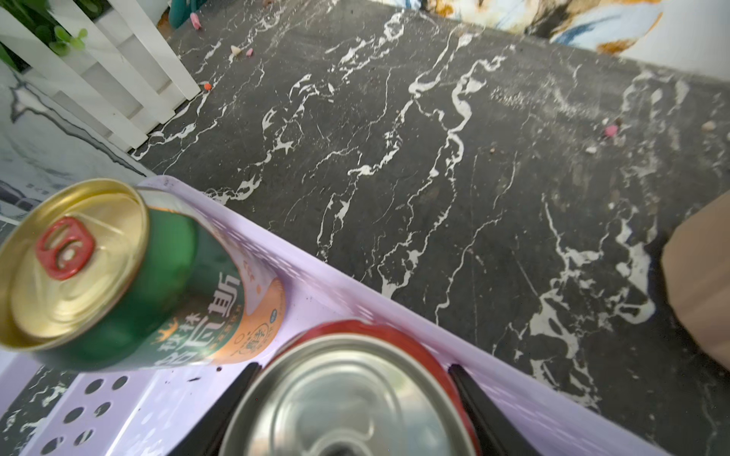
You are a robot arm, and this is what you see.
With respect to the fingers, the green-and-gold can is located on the left.
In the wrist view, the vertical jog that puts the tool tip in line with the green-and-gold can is 0.036m up.
